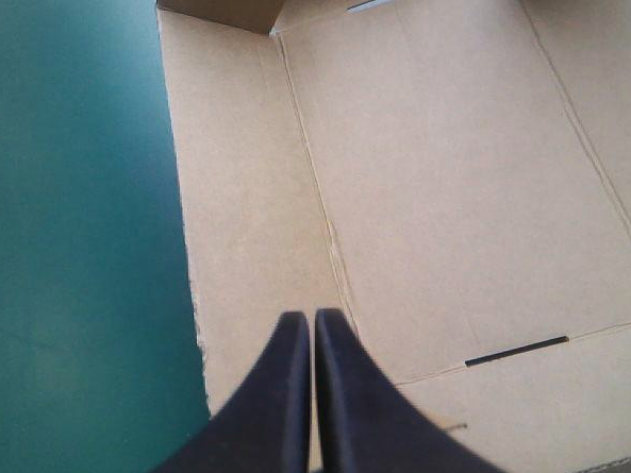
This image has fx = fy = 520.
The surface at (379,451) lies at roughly 6.7 cm from the camera.
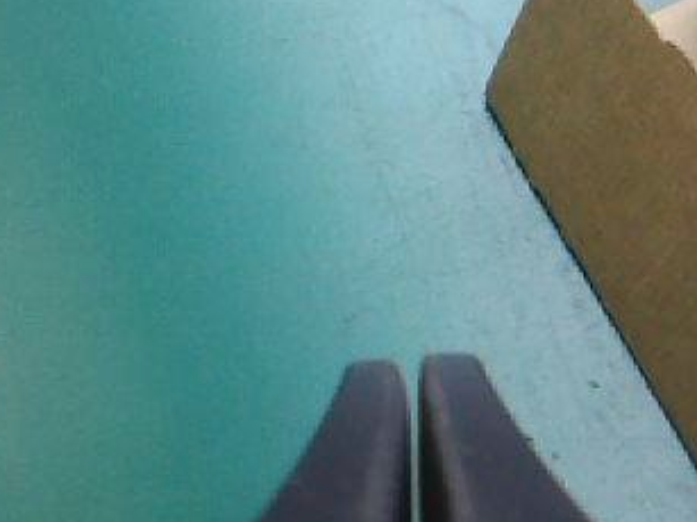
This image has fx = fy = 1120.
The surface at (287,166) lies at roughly 44.6 cm from the camera.
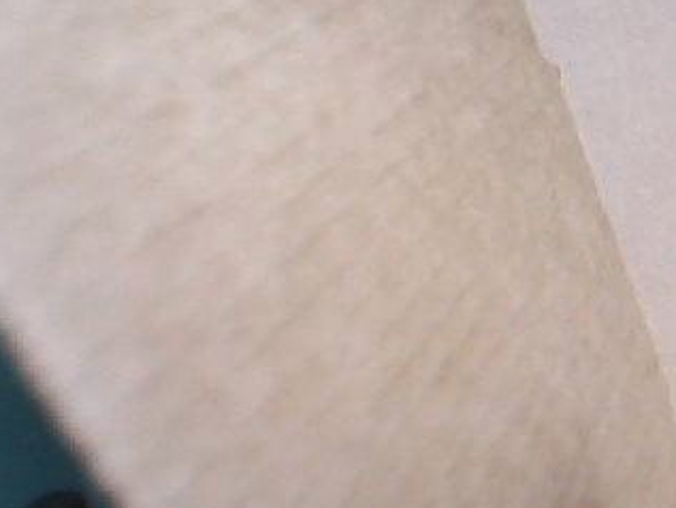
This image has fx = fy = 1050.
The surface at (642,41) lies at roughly 21.2 cm from the camera.
